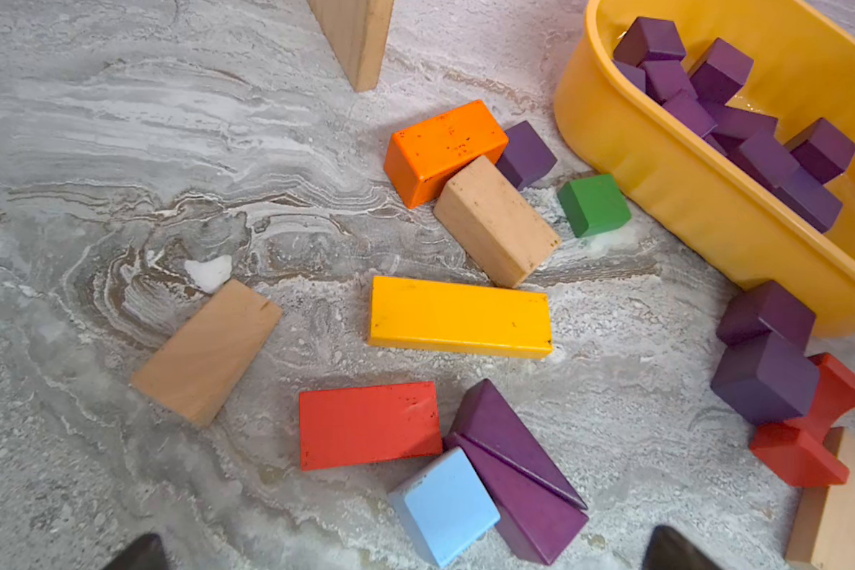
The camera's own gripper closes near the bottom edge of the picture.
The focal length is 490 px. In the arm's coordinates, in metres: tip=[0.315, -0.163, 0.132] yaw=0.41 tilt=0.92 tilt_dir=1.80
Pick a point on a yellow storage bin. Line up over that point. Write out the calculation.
Yellow storage bin: pixel (659, 174)
Where the gripper would land: (344, 531)
Gap right in the image ≈ 0.161 m
Gap up in the image ≈ 0.164 m
Image right, in the arm's axes = (cos(yaw), sin(yaw)) = (cos(0.41), sin(0.41)) = (0.917, 0.399)
Image up, in the arm's axes = (-sin(yaw), cos(yaw)) = (-0.399, 0.917)
Move = gap right × image right + gap up × image up = 0.161 × (0.917, 0.399) + 0.164 × (-0.399, 0.917) = (0.082, 0.215) m
Goal = tip + move = (0.315, -0.163) + (0.082, 0.215) = (0.397, 0.052) m
Distance to move = √(0.082² + 0.215²) = 0.230 m
Lined up before the move (within 0.02 m)? 0.230 ≥ 0.02, so no
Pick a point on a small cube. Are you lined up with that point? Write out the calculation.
Small cube: pixel (525, 152)
Where the gripper would land: (344, 531)
Gap right in the image ≈ 0.094 m
Gap up in the image ≈ 0.183 m
Image right, in the arm's axes = (cos(yaw), sin(yaw)) = (cos(0.41), sin(0.41)) = (0.917, 0.399)
Image up, in the arm's axes = (-sin(yaw), cos(yaw)) = (-0.399, 0.917)
Move = gap right × image right + gap up × image up = 0.094 × (0.917, 0.399) + 0.183 × (-0.399, 0.917) = (0.013, 0.205) m
Goal = tip + move = (0.315, -0.163) + (0.013, 0.205) = (0.328, 0.042) m
Distance to move = √(0.013² + 0.205²) = 0.205 m
Lined up (within 0.02 m)? 0.205 ≥ 0.02, so no
